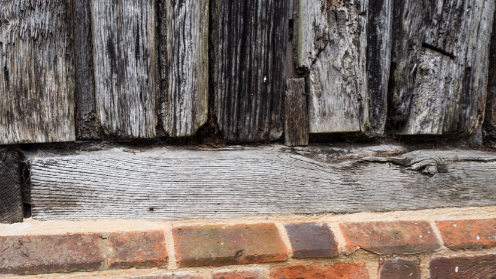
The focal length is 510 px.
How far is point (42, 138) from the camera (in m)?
0.882
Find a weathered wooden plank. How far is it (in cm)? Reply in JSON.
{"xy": [291, 180], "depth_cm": 98.1}
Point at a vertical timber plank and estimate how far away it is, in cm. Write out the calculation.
Position in the image: (296, 114)
Opposite edges: (295, 79), (297, 145)
Apparent size = √((297 − 295)² + (145 − 79)²) = 66 px
Physical size ≈ 12.5 cm
Distance from the camera = focal length × physical size / apparent size = 510 × 12.5 / 66 = 96.6 cm
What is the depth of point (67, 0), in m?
0.860
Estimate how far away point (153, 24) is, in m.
0.886
